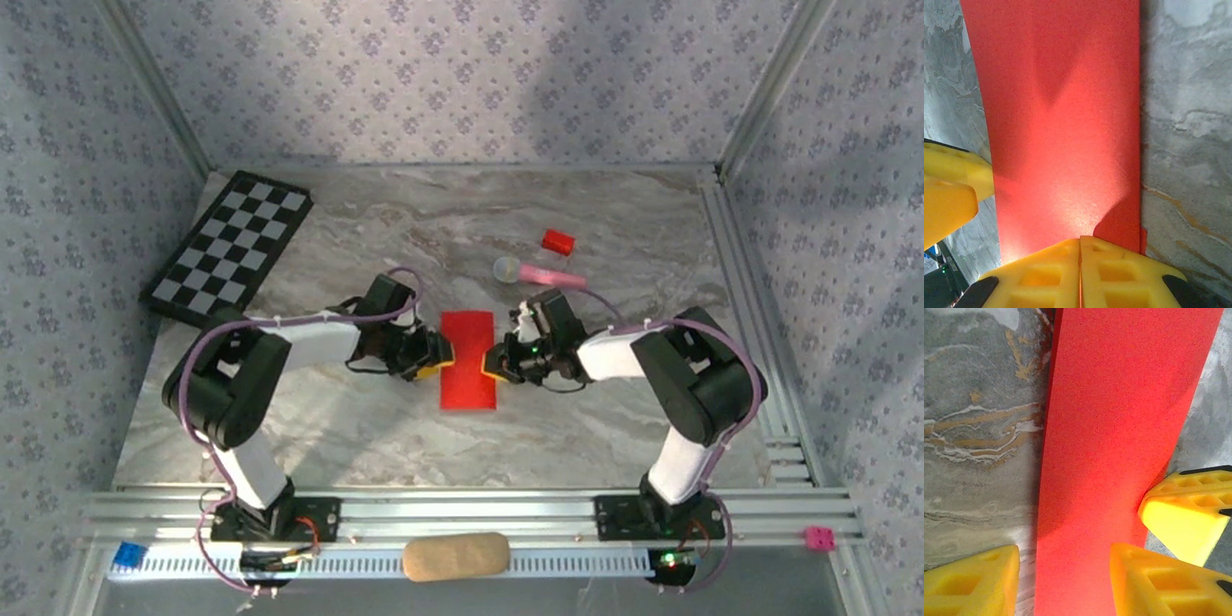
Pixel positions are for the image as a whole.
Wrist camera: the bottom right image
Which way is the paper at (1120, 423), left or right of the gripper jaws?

right

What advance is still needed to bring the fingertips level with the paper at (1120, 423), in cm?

3.0 cm

